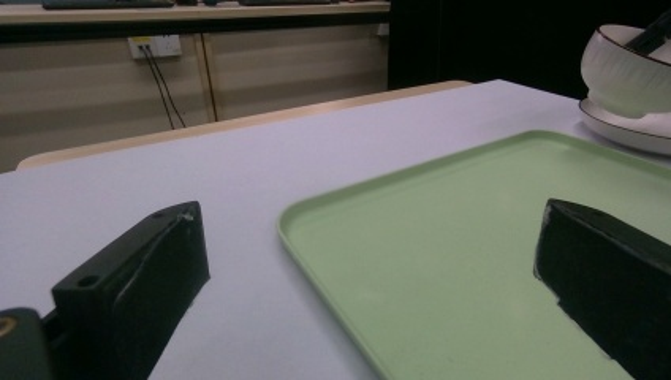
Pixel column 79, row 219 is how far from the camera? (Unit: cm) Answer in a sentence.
Its depth is about 28.8 cm.
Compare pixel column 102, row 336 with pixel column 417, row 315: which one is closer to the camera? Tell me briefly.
Looks like pixel column 102, row 336.
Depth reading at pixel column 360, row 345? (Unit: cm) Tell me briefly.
About 18.2 cm from the camera.
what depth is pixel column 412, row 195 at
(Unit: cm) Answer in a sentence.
It's about 31.5 cm away.
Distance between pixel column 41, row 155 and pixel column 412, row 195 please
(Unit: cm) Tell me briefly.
Looks like 52.5 cm.
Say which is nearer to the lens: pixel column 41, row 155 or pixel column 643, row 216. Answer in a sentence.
That's pixel column 643, row 216.
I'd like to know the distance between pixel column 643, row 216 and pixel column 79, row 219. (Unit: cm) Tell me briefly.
Roughly 48.0 cm in a straight line.
